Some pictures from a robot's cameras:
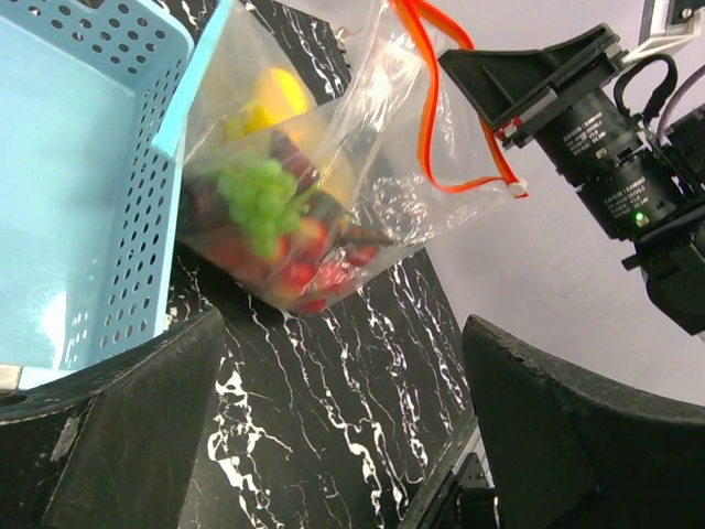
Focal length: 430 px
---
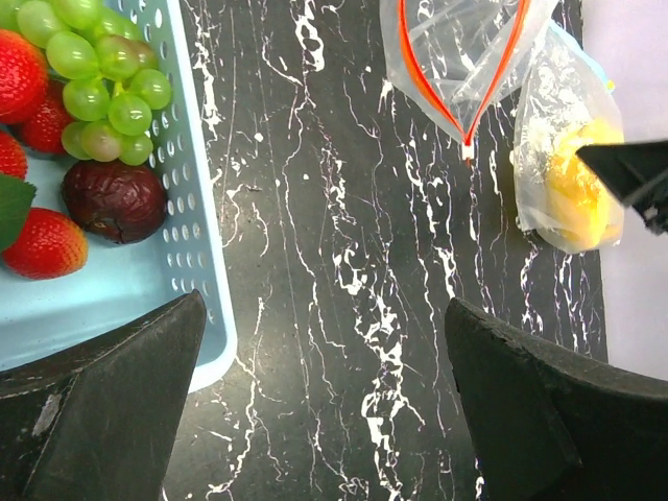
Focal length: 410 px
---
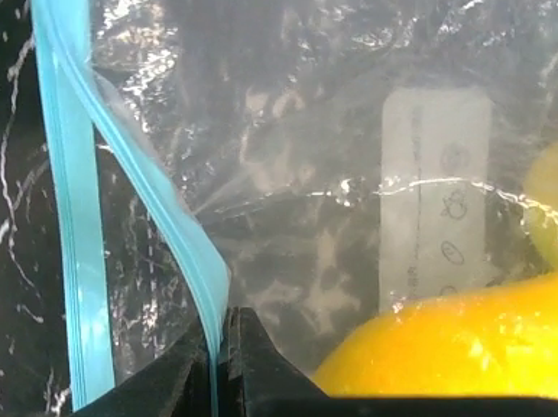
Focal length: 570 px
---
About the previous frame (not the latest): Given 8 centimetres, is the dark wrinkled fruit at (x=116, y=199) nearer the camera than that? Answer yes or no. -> no
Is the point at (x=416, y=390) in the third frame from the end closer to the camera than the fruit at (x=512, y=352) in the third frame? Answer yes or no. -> no
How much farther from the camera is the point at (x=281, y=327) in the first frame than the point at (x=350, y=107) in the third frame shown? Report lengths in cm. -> 22.4 centimetres
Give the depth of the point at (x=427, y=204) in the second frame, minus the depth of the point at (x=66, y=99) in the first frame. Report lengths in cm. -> 7.6 centimetres
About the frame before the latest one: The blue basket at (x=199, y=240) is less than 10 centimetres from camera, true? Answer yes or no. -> no
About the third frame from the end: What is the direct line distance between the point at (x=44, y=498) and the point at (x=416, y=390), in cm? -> 57.6 centimetres
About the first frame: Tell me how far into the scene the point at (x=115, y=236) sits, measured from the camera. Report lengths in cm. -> 32.8 centimetres
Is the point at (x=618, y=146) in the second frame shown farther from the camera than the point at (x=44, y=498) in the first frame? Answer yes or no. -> yes
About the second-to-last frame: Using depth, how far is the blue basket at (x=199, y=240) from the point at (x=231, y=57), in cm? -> 15.9 centimetres
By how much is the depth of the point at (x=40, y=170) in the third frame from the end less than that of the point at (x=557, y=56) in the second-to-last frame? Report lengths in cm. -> 24.3 centimetres
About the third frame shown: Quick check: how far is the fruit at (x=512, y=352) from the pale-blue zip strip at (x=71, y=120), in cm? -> 18.8 centimetres
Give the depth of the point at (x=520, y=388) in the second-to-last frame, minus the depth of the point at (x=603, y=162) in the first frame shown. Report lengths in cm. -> -21.9 centimetres
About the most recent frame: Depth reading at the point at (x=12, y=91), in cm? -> 24.5 centimetres
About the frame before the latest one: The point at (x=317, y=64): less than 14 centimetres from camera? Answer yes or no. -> no
